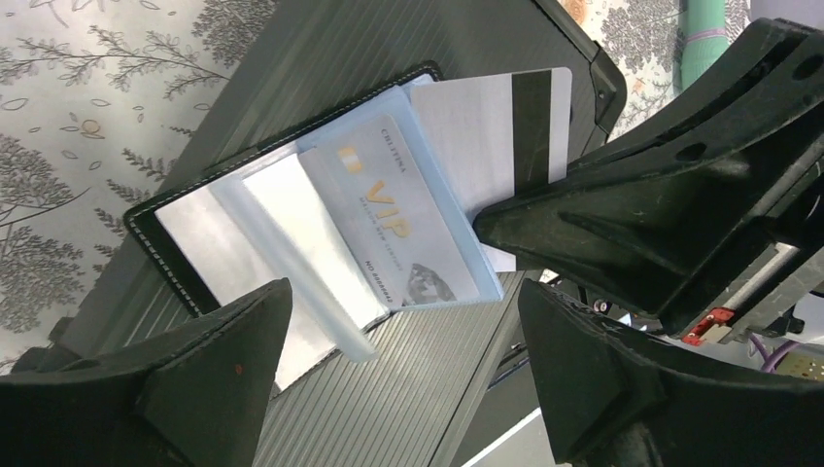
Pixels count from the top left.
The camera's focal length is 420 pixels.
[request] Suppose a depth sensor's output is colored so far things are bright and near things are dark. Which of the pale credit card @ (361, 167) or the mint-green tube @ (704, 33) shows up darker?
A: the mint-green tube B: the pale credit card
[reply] B
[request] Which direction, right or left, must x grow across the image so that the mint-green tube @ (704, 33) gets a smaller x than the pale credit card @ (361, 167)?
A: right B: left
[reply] B
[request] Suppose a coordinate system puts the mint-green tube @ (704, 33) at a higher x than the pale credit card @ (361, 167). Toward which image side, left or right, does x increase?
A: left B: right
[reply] B
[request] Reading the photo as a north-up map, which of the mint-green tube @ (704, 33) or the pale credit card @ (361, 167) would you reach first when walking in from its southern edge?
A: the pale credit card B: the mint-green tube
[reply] A
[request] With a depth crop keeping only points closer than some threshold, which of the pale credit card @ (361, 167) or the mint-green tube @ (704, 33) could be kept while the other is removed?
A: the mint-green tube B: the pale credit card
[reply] B
